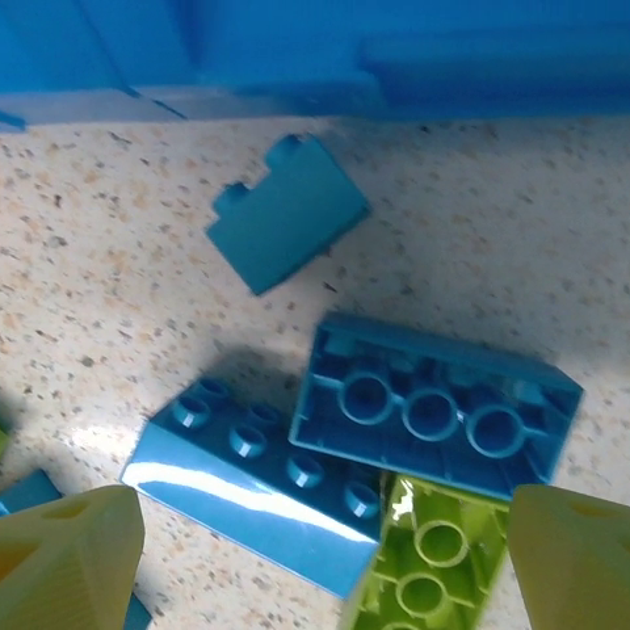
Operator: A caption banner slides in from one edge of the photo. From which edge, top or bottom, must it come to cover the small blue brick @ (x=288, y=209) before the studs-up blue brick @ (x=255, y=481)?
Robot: top
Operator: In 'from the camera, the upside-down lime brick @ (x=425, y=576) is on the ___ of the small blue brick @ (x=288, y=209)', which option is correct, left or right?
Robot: right
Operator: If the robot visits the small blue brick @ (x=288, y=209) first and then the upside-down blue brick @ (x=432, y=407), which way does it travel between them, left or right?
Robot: right
